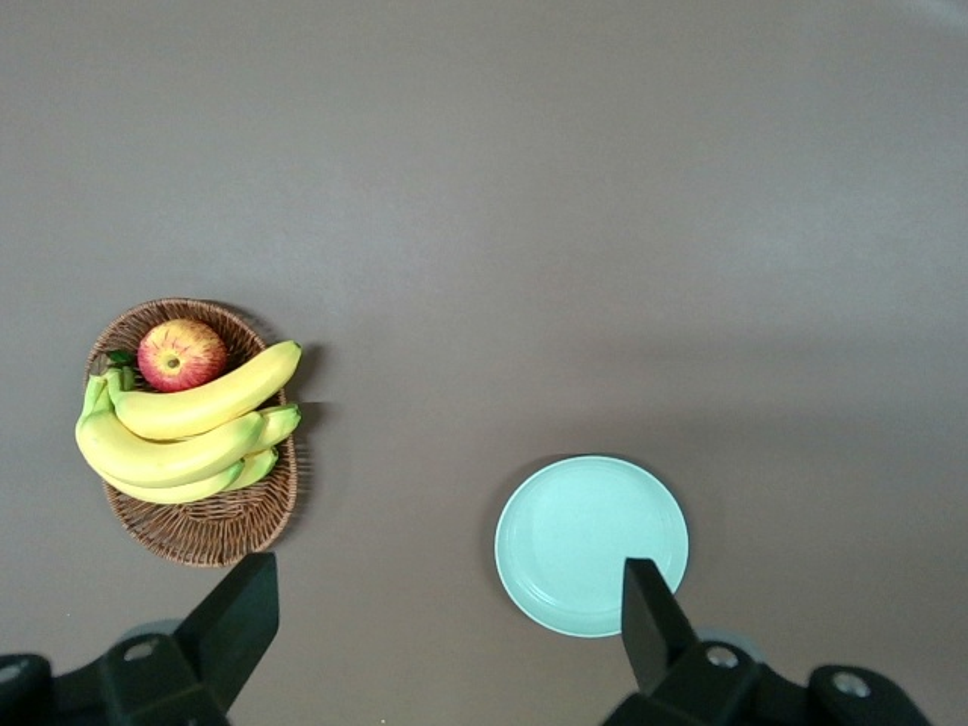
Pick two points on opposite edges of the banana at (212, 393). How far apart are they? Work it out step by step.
Actual span ≈ 16.1 cm
Opposite edges: (117, 414), (289, 377)
Span in the image = √((289 − 117)² + (414 − 377)²) = 176 px
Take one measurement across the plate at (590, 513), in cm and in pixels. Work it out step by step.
Actual span ≈ 19.9 cm
Opposite edges: (512, 600), (665, 488)
Span in the image = √((665 − 512)² + (600 − 488)²) = 190 px
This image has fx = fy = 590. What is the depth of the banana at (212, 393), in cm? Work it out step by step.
Distance from the camera = focal length × actual span ÷ span in the image = 590 × 16.1 ÷ 176 = 54.0 cm
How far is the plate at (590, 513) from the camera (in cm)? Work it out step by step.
Distance from the camera = focal length × actual span ÷ span in the image = 590 × 19.9 ÷ 190 = 61.8 cm
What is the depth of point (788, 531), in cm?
62.1
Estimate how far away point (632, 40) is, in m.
0.560
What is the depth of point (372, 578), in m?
0.641
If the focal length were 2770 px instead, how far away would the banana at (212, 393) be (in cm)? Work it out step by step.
Distance from the camera = focal length × actual span ÷ span in the image = 2770 × 16.1 ÷ 176 = 253.4 cm
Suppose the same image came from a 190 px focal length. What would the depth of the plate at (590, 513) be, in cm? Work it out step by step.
Distance from the camera = focal length × actual span ÷ span in the image = 190 × 19.9 ÷ 190 = 19.9 cm
